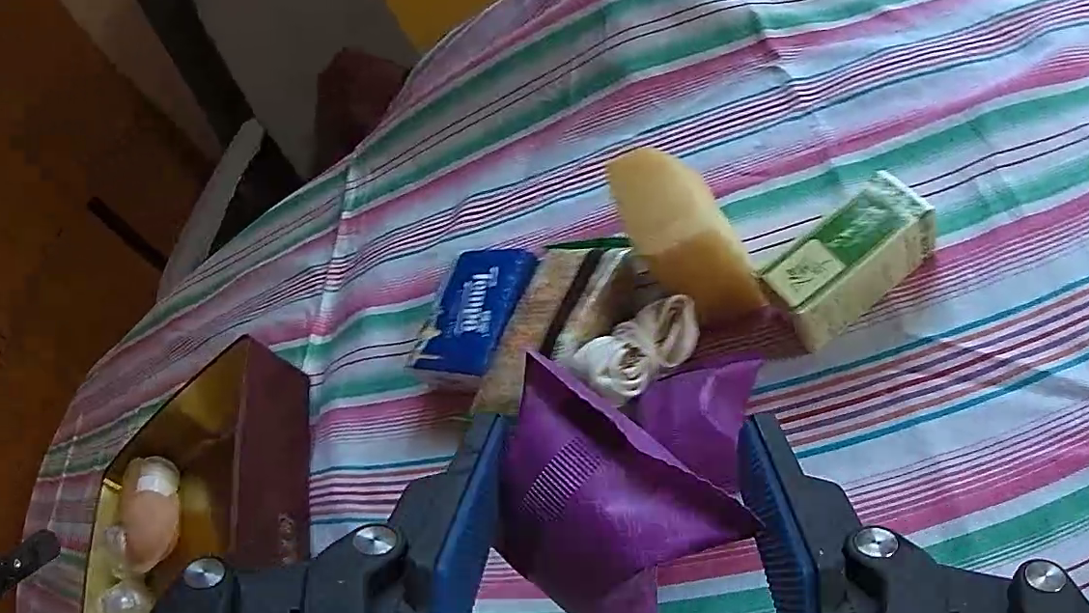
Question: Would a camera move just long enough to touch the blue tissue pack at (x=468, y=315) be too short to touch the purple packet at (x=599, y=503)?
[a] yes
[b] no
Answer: b

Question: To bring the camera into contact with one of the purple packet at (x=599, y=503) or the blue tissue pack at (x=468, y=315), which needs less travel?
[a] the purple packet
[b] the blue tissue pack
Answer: a

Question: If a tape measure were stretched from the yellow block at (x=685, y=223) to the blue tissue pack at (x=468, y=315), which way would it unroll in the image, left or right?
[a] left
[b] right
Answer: a

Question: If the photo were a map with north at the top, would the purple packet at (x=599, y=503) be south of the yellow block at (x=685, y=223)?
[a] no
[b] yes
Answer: b

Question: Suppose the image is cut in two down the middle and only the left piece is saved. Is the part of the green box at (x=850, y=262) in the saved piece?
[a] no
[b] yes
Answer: a

